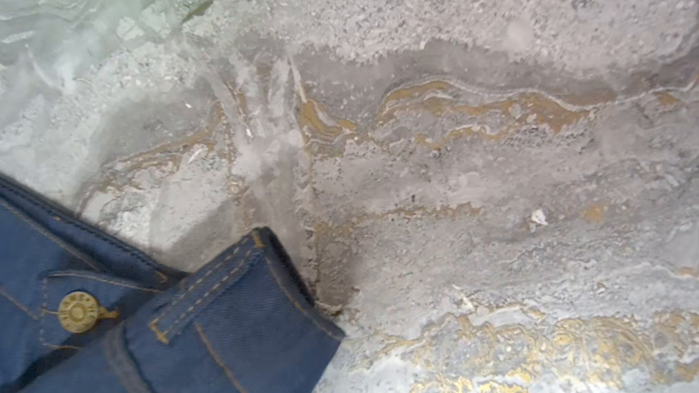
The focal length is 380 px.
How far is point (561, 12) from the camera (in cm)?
15.5
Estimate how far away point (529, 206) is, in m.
0.159
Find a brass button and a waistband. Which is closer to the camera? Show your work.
Brass button: at (77, 312), depth ≈ 19.7 cm
Waistband: at (232, 296), depth ≈ 15.9 cm
Compare the depths: 15.9 < 19.7
Answer: waistband
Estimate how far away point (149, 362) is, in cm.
16.0
